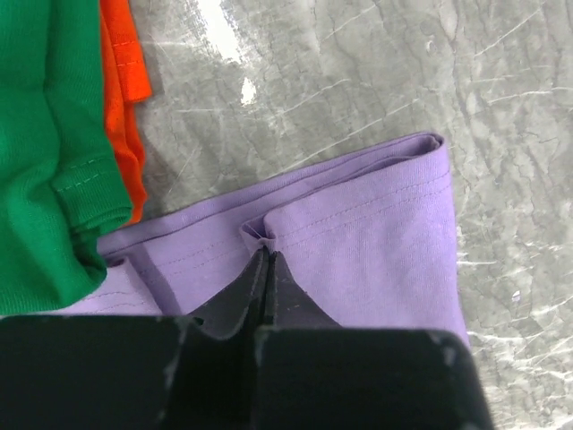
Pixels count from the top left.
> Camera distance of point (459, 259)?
approx. 19.4 centimetres
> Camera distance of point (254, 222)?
approx. 15.9 centimetres
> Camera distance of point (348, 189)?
approx. 16.1 centimetres
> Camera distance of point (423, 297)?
approx. 18.6 centimetres
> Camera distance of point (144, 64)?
approx. 12.2 centimetres
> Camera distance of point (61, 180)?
approx. 10.6 centimetres
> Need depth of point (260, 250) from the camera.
approx. 14.7 centimetres
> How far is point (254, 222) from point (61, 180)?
approx. 7.7 centimetres
